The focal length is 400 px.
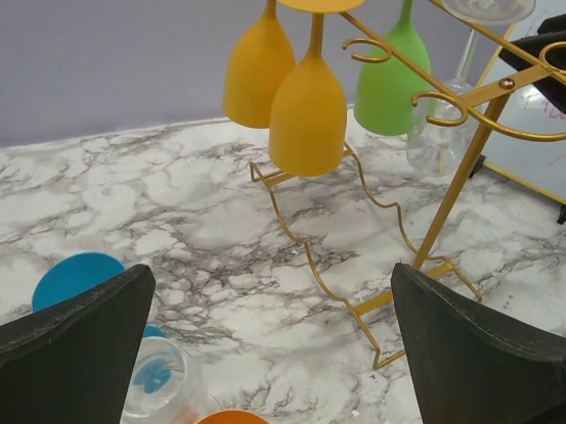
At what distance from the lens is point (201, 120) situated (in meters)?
0.753

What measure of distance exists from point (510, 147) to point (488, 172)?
0.183ft

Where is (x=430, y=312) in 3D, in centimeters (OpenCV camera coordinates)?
(4.1, 2.8, 10.9)

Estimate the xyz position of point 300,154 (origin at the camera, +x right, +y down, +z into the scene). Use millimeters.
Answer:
(18, -58, 409)

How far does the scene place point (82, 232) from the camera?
58.7 centimetres

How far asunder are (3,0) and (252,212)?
1.433 feet

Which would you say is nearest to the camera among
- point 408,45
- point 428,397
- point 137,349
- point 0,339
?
point 0,339

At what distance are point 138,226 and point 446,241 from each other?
454 mm

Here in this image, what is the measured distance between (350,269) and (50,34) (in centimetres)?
54.8

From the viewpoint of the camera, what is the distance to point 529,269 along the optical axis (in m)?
0.553

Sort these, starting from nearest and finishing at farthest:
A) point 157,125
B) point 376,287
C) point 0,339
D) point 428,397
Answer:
point 0,339, point 428,397, point 376,287, point 157,125

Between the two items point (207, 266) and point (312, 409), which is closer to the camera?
point (312, 409)

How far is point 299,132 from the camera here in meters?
0.392

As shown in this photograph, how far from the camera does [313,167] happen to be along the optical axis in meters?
0.418

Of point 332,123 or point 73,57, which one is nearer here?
point 332,123

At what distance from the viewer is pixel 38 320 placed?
0.094m

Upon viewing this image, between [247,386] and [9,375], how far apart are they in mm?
416

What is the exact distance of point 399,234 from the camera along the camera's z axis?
23.24 inches

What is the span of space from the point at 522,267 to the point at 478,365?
562 mm

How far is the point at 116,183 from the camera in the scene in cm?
65.0

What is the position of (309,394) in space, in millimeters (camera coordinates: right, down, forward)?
(30, 208, 448)

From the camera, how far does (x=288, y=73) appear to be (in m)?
0.409
